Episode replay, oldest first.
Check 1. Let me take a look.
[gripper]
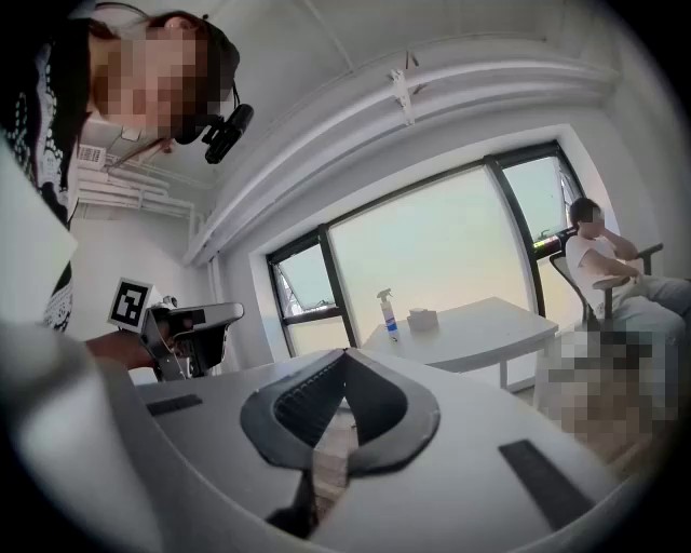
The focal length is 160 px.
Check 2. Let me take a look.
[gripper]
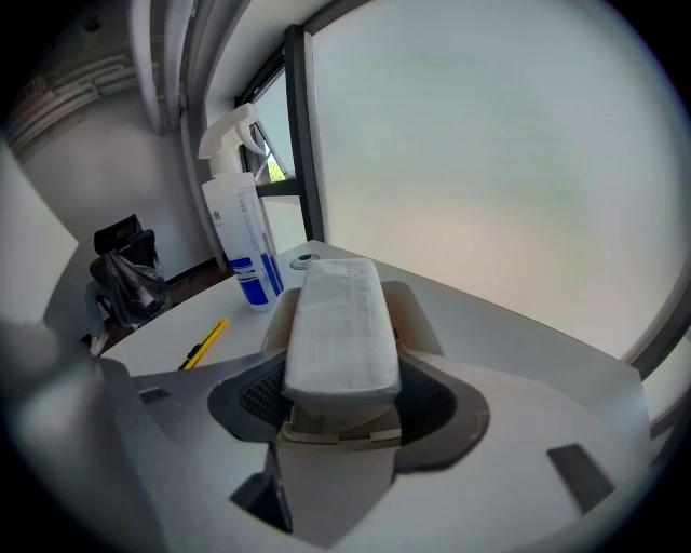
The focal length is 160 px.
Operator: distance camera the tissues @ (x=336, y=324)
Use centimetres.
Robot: 9 cm
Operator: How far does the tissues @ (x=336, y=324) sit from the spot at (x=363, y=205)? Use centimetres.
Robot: 69 cm
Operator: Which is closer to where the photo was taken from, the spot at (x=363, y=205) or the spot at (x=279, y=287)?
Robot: the spot at (x=279, y=287)
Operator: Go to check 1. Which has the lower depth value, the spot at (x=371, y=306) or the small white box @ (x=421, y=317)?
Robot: the small white box @ (x=421, y=317)
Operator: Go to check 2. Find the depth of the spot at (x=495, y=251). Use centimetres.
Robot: 40 cm
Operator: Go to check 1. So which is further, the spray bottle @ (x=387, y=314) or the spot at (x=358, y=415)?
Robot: the spray bottle @ (x=387, y=314)
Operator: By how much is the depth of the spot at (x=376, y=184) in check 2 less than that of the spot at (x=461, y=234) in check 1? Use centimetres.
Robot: 54 cm
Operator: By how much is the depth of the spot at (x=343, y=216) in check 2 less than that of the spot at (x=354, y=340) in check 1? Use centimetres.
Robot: 69 cm
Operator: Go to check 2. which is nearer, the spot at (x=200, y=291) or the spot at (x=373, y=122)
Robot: the spot at (x=373, y=122)
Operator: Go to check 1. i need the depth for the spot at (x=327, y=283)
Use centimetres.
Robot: 176 cm
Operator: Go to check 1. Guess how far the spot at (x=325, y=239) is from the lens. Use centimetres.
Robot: 159 cm
